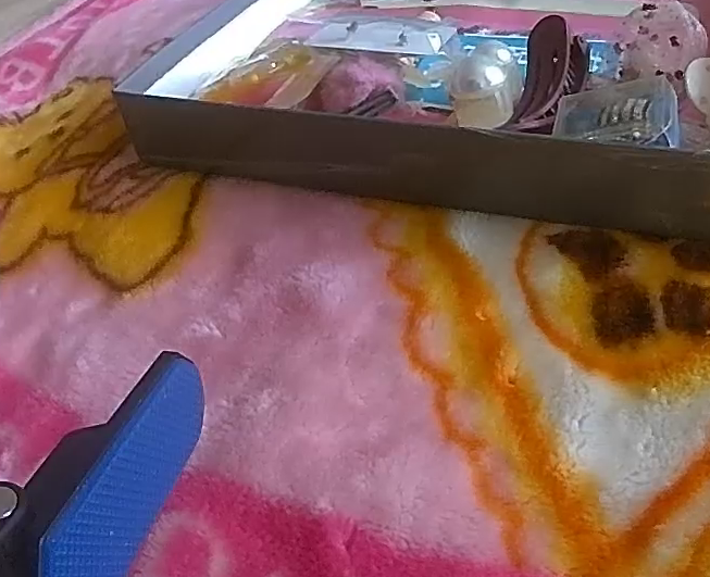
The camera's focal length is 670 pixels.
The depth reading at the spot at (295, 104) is 0.292 meters.
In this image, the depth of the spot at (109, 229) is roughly 0.285 meters.
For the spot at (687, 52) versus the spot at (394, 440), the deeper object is the spot at (687, 52).
